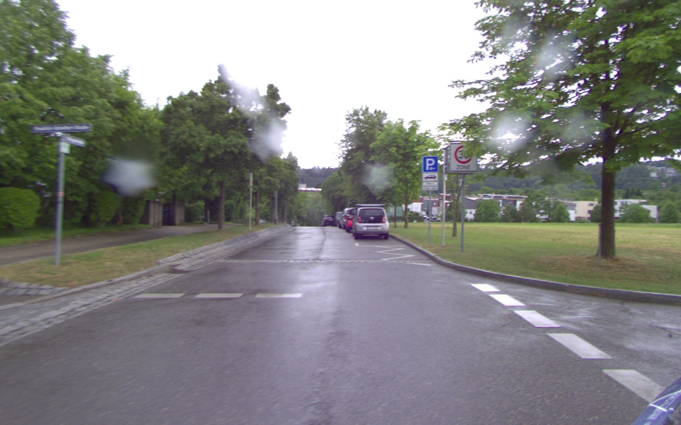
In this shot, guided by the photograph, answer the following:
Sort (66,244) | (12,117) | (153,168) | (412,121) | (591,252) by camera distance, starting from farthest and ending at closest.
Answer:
(412,121) → (153,168) → (12,117) → (66,244) → (591,252)

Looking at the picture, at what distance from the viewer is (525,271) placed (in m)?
8.42

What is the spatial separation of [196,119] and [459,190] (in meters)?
11.4

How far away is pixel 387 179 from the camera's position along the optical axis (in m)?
30.7

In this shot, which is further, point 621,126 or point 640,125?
point 621,126

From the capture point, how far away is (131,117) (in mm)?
18682

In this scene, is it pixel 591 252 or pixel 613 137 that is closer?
pixel 613 137

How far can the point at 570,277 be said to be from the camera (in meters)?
7.57

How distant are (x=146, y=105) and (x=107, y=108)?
193cm

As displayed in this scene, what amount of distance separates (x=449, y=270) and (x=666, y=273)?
4.00 meters

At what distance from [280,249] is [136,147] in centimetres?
890

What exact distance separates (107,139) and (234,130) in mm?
6798

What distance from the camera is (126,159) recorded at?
1767 cm

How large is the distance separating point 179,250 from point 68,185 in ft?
27.4

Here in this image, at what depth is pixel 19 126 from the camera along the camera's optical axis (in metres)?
12.9

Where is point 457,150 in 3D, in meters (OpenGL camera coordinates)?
(3.45, 1.77, -11.98)

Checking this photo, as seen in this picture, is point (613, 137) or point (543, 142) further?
point (543, 142)

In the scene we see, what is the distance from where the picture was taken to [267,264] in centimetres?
988

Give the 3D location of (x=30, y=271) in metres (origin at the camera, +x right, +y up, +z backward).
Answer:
(-5.50, -1.01, -7.17)

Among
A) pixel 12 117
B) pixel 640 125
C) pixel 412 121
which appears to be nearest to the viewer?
pixel 640 125

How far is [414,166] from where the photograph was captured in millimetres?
24995

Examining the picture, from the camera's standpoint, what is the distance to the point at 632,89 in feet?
23.1

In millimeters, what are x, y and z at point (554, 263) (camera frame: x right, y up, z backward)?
(4669, -1065, -8955)
